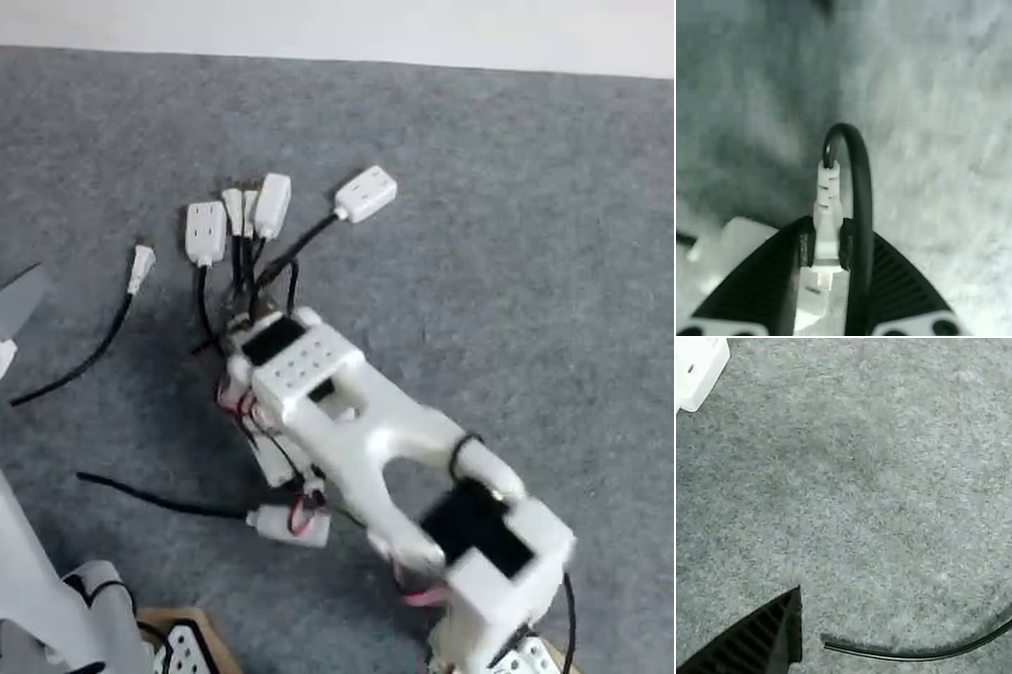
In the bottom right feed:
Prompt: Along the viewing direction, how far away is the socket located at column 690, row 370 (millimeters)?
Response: 269 mm

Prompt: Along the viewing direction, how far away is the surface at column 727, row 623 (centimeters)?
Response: 23.8 cm

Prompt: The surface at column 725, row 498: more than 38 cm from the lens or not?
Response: no

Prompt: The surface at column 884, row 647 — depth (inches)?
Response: 9.4 in

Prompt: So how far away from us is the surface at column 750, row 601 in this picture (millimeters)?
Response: 243 mm

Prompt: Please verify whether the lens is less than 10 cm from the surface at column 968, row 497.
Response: no

